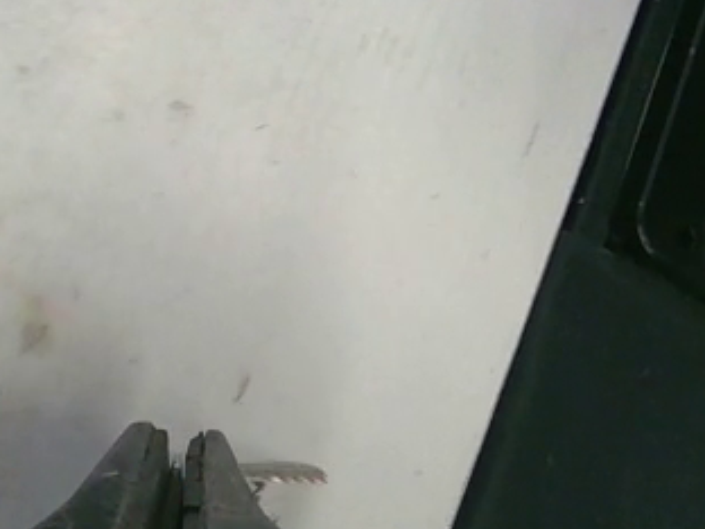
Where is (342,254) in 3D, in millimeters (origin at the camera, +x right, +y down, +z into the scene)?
(-3, -2, 212)

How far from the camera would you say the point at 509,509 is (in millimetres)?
220

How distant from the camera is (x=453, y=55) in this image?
23.8 centimetres

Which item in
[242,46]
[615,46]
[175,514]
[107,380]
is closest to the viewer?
[175,514]

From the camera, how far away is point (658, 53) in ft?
0.895

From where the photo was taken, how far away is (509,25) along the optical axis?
25.0cm

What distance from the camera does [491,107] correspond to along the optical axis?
241 mm

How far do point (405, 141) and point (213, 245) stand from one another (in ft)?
0.180

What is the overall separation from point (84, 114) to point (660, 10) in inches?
6.42

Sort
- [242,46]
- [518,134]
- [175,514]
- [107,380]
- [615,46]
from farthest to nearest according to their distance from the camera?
[615,46]
[518,134]
[242,46]
[107,380]
[175,514]

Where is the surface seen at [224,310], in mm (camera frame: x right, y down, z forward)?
(-26, 9, 195)

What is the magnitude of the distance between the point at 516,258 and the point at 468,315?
2.0 centimetres

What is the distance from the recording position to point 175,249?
0.631 ft

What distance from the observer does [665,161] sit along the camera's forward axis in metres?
0.257

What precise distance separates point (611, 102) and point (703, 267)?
47 millimetres

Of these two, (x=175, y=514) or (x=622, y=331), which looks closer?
(x=175, y=514)

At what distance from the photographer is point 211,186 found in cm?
19.9

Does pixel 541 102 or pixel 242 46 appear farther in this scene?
pixel 541 102

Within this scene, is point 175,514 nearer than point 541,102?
Yes

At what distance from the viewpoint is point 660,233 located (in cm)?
25.1

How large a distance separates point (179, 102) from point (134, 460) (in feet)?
0.322

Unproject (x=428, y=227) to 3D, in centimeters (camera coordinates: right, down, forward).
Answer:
(1.6, -0.8, 22.5)

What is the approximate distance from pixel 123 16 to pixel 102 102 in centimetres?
1.9
